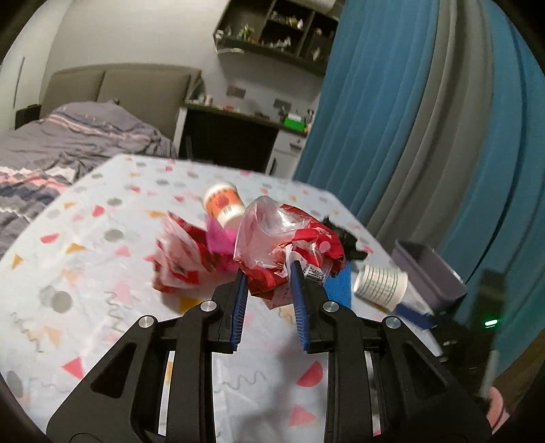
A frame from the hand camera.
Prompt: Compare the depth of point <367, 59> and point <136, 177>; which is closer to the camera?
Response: point <136, 177>

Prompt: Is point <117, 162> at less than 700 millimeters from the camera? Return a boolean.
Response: true

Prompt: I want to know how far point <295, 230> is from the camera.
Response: 142 millimeters

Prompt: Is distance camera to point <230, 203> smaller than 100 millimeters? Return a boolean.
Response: false

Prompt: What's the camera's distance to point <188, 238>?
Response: 198 millimeters

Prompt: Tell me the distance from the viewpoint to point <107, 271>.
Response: 193 millimeters

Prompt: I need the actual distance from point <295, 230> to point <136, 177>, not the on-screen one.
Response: 451 millimeters

